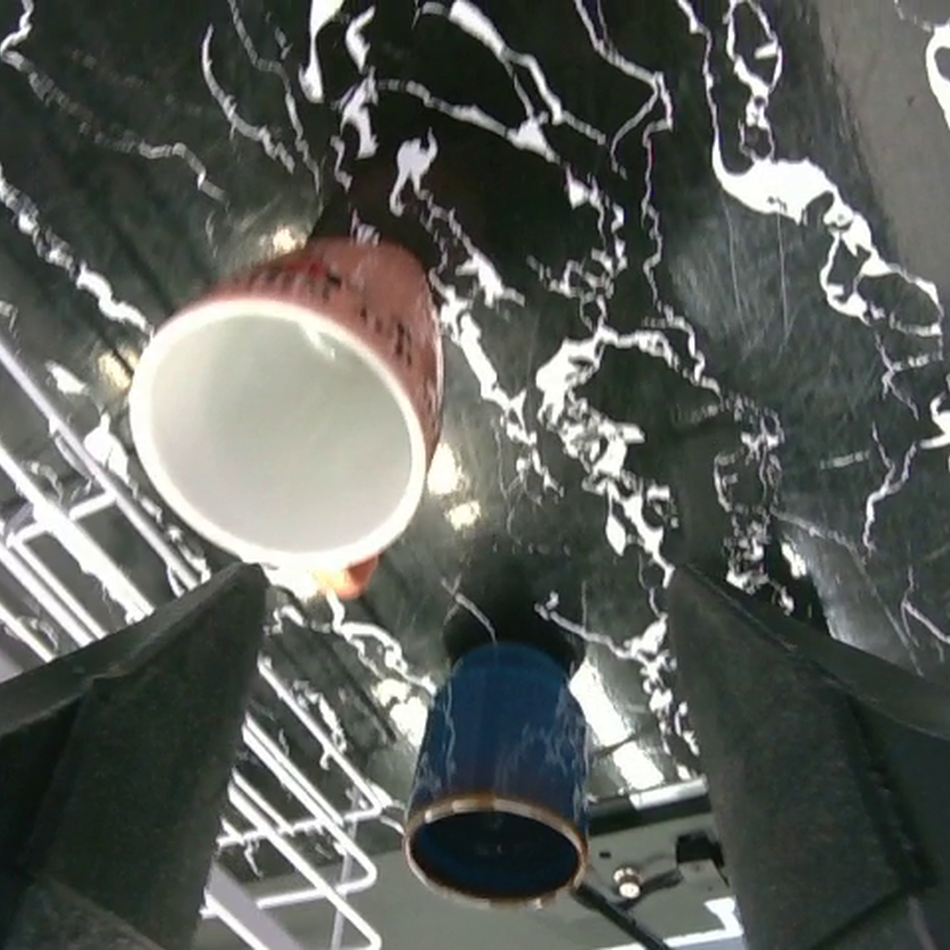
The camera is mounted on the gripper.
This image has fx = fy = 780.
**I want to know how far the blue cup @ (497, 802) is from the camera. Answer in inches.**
9.8

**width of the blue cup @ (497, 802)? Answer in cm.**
6.1

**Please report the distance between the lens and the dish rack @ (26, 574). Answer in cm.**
32.9

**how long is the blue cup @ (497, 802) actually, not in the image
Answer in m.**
0.094

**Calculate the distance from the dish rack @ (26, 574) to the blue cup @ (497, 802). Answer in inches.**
8.8

